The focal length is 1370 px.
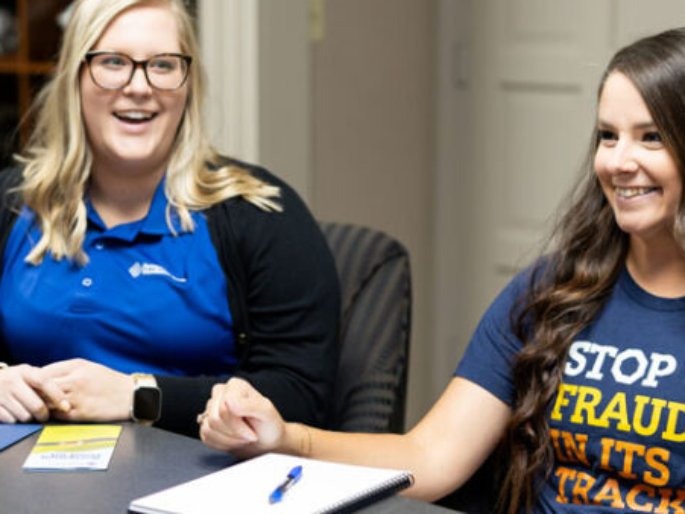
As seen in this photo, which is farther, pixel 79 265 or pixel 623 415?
pixel 79 265

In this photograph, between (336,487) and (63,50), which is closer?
(336,487)

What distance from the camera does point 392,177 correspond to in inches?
154

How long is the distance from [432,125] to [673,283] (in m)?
2.28

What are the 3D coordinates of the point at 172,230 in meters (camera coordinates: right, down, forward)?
(-0.27, -0.04, 2.14)

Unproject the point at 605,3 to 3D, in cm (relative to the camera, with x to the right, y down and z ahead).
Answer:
(67, -64, 356)

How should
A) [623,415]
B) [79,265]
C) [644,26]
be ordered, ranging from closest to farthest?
[623,415] → [79,265] → [644,26]

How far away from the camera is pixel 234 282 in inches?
83.6

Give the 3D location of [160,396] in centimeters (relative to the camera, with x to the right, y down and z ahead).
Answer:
(-25, 19, 185)

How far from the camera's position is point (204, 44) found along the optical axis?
361 cm

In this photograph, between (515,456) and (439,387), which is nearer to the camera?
(515,456)

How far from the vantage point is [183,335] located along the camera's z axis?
213 centimetres

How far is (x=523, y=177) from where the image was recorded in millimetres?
3785

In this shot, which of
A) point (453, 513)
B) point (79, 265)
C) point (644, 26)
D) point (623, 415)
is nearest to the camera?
point (453, 513)

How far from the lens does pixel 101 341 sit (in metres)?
2.12

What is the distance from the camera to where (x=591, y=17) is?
3595 millimetres

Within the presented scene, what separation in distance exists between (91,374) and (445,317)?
7.37 ft

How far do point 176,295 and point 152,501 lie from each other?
68 cm

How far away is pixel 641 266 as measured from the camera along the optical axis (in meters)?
1.80

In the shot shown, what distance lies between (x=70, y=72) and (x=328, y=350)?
0.61 m

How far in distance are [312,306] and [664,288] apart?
581 millimetres

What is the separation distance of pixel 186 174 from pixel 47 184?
0.73 ft

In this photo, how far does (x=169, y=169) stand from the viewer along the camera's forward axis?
220 centimetres
